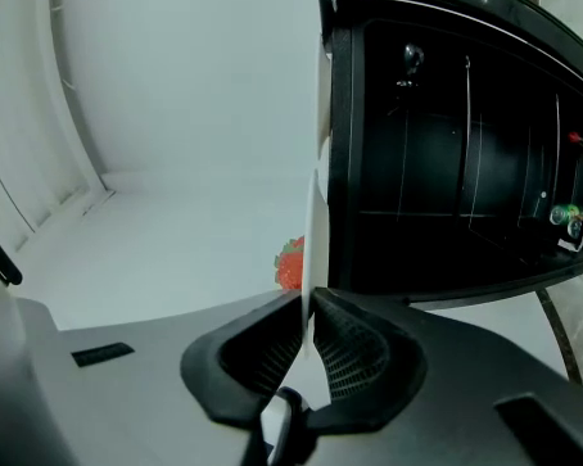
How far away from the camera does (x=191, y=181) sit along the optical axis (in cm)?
108.2

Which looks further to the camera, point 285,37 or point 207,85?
point 207,85

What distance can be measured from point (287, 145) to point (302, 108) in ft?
0.62

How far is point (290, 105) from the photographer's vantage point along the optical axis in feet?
2.28

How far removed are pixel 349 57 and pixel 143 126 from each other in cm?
123.4

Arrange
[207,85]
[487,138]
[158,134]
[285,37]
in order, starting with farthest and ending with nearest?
[158,134] > [207,85] > [285,37] > [487,138]

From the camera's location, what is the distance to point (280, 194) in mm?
1040

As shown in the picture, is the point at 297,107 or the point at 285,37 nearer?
the point at 285,37

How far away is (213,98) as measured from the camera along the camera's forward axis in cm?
71.2

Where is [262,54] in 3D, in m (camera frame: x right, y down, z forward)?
(-0.133, -0.671, 0.551)

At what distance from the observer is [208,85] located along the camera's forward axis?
2.195 feet

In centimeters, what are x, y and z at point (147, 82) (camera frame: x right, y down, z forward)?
(-75.3, -69.7, 67.5)

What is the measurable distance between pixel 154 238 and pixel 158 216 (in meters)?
0.18

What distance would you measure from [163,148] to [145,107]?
9.84 inches

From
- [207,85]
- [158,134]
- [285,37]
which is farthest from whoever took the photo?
[158,134]

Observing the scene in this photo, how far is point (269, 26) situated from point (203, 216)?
945 mm

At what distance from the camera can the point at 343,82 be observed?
0.509ft

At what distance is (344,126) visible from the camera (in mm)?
171

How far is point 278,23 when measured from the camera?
0.46 m

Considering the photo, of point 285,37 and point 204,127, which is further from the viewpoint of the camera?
point 204,127

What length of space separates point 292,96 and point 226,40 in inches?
14.22

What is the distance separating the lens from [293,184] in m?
0.98

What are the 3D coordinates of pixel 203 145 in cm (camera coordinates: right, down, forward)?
(-46.7, -43.3, 90.1)
